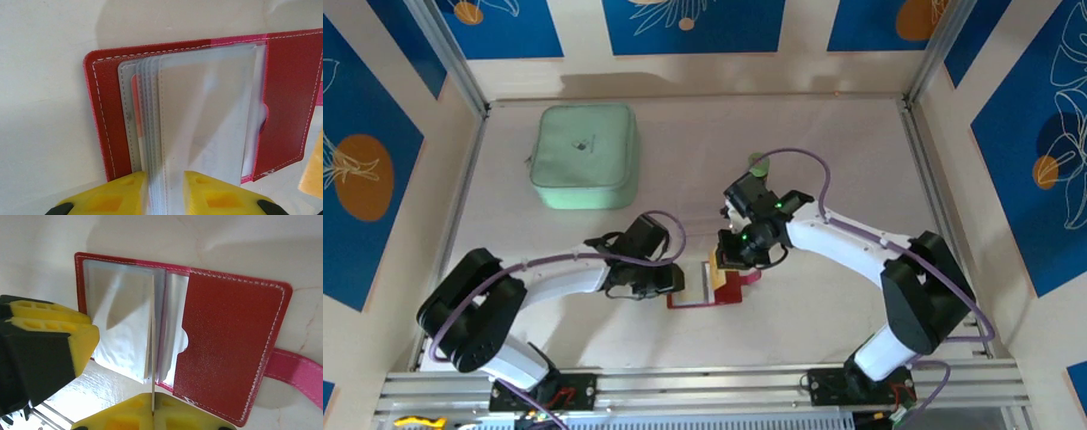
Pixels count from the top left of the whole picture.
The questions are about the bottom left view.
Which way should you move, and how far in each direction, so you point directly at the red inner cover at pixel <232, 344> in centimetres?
Right: 5.1 centimeters and up: 0.2 centimeters.
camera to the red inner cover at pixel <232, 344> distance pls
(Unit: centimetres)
13.5 centimeters.
